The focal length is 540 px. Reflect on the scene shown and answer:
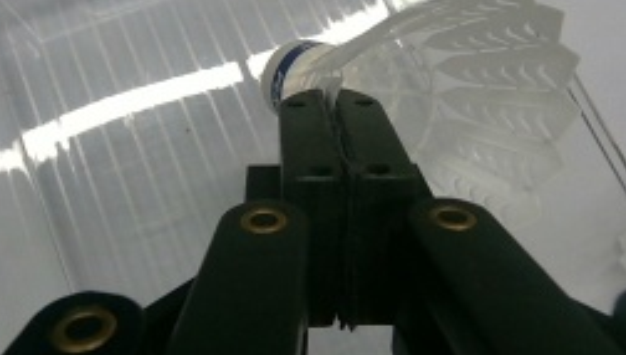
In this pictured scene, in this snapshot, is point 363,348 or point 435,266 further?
point 363,348

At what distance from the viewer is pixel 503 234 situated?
77 mm

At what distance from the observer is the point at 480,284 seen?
0.218 ft

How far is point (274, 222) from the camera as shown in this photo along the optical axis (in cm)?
8.1

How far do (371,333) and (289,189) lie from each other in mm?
124

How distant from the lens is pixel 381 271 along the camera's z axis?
89mm

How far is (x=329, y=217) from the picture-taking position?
88 millimetres

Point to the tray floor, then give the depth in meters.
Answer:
[115,187], 0.195 meters

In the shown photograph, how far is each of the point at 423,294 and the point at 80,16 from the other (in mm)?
187

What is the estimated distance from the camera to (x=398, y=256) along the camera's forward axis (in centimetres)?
8.4

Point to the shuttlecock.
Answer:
[468, 68]

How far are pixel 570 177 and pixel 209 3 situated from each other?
6.28 inches

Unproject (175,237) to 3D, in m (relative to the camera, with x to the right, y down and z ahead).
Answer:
(-0.050, 0.021, 0.194)

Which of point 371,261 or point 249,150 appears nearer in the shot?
point 371,261

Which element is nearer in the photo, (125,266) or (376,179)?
(376,179)

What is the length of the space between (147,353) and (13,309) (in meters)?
0.149

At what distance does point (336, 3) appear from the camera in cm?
22.0

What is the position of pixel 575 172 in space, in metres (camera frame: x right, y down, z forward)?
(0.104, -0.002, 0.218)

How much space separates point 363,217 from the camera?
0.087 meters
